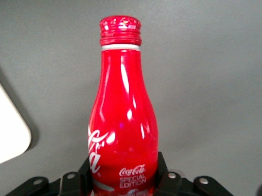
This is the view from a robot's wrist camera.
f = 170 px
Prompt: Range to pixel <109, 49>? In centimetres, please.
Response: About 10.8 centimetres

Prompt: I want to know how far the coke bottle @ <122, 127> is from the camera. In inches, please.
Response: About 4.1 inches

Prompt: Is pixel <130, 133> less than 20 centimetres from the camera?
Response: Yes

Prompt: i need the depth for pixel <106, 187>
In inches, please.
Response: About 4.3 inches

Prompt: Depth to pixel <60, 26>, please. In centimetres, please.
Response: About 26.3 centimetres

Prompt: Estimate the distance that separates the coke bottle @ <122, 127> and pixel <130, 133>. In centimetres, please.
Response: About 0.6 centimetres

